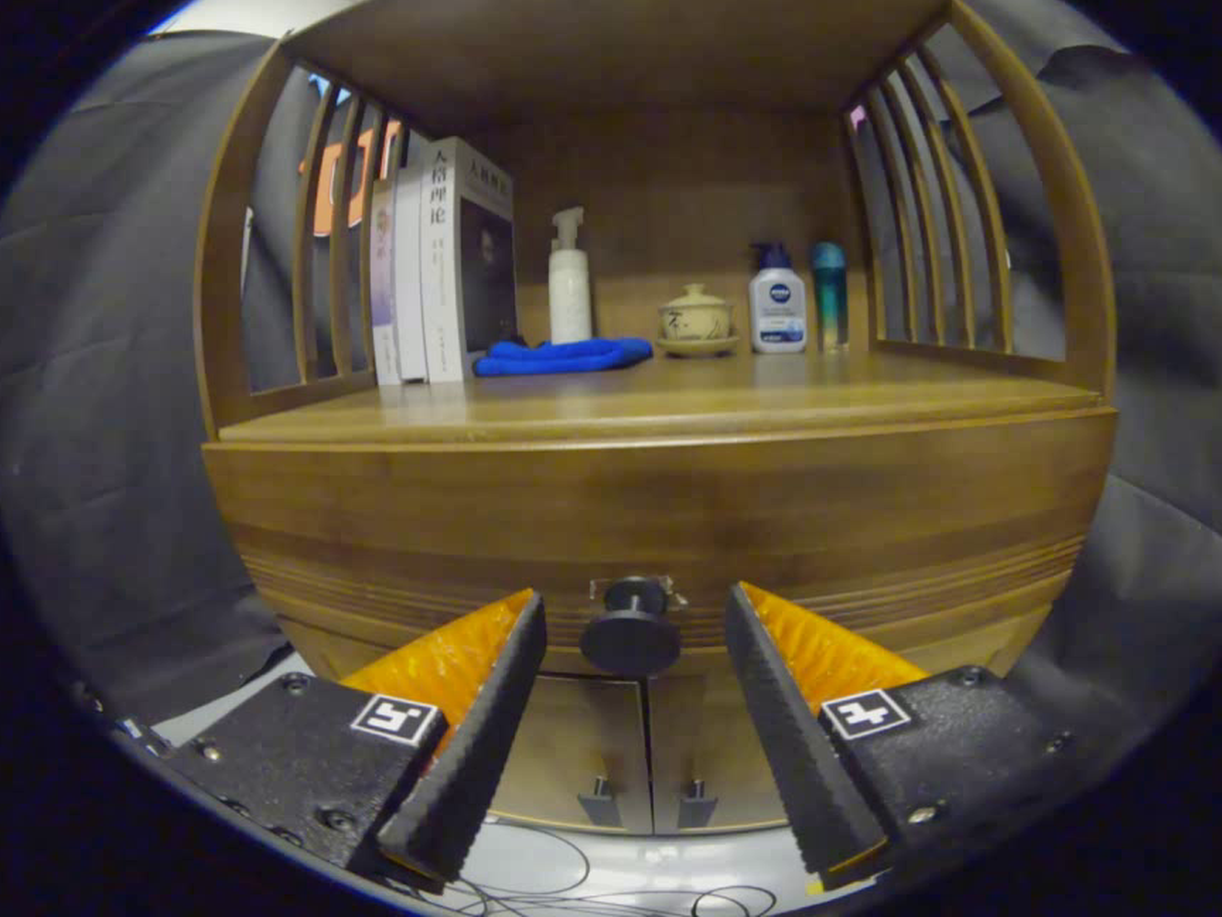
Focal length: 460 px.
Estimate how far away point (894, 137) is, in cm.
34.2
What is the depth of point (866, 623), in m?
0.187
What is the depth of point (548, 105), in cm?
43.2
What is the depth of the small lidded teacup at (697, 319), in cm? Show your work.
Real size: about 7.4 cm
Edges: (659, 319), (731, 319)
Apparent size = 731 - 659 = 72 px
Depth = focal length * real size / apparent size = 460 * 7.4 / 72 = 47.3 cm
